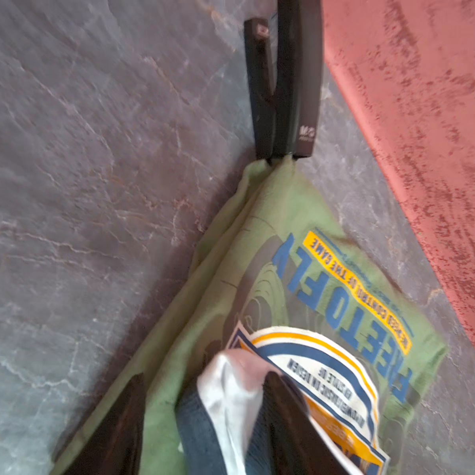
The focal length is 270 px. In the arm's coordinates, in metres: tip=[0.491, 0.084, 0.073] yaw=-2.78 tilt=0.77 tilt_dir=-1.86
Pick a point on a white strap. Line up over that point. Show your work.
White strap: at (232, 394)
Where the gripper would land: (167, 364)
Gap right in the picture ≈ 0.021 m
Gap up in the picture ≈ -0.010 m
Picture right, in the arm's axes = (cos(yaw), sin(yaw)) = (cos(-2.78), sin(-2.78)) = (-0.935, -0.354)
Picture up, in the arm's axes = (-sin(yaw), cos(yaw)) = (0.354, -0.935)
Move = gap right · picture right + gap up · picture up = 0.021 · (-0.935, -0.354) + (-0.010) · (0.354, -0.935) = (-0.023, 0.002) m
Target = tip + move = (0.491, 0.084) + (-0.023, 0.002) = (0.468, 0.086) m
Distance to move = √((-0.023)² + 0.002²) = 0.023 m
Lined up before moving (within 0.02 m)? 0.023 ≥ 0.02, so no
